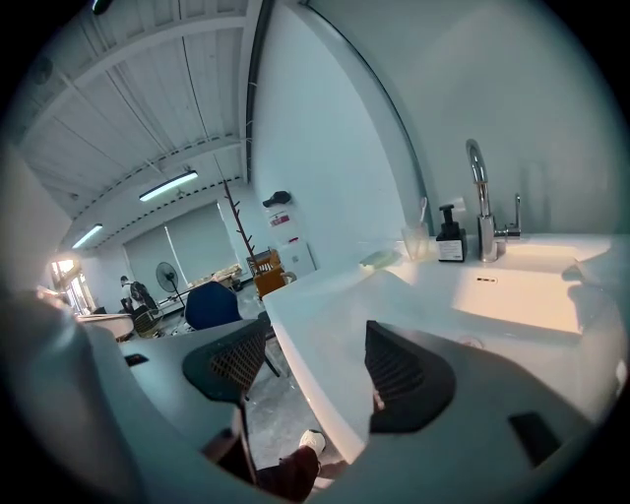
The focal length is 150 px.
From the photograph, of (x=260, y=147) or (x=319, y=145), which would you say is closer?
(x=319, y=145)

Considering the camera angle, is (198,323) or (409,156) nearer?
(409,156)

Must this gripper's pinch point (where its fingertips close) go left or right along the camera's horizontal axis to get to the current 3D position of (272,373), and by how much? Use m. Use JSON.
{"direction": "left", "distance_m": 0.339}

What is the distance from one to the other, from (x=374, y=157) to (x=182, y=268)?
4.70 m

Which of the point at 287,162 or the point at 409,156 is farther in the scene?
the point at 287,162

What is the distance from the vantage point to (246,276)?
390.2 centimetres

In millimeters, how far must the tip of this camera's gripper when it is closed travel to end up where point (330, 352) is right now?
163

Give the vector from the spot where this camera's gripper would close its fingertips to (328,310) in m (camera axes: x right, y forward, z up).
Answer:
(0.039, 0.240, -0.100)

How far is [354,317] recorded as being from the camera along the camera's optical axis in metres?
0.30

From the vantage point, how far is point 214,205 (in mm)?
3413

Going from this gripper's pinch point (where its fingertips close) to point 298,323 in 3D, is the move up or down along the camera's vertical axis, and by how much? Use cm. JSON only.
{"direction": "down", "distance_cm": 11.9}

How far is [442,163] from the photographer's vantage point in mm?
392

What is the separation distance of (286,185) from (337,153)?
88.7 cm

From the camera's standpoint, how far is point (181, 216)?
3.07m

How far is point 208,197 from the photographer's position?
331.6 cm

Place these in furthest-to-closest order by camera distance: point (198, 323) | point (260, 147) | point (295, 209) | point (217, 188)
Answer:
point (217, 188) → point (260, 147) → point (295, 209) → point (198, 323)

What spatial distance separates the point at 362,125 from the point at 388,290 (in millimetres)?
588

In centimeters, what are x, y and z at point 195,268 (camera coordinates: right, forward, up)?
(-318.9, 332.2, -53.4)

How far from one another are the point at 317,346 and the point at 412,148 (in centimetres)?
73.1

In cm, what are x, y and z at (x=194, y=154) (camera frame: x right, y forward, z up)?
(-204.7, 185.2, 160.2)

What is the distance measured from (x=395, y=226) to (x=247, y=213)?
4.15 meters

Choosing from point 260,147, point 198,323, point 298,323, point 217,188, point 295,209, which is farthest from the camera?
point 217,188

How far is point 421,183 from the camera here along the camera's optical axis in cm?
49.8

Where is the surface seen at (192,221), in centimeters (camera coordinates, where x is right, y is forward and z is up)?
(-320.2, 321.0, 68.8)

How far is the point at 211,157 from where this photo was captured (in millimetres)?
2378

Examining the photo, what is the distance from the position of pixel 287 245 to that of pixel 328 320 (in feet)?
3.89

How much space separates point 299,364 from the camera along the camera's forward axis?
202 mm
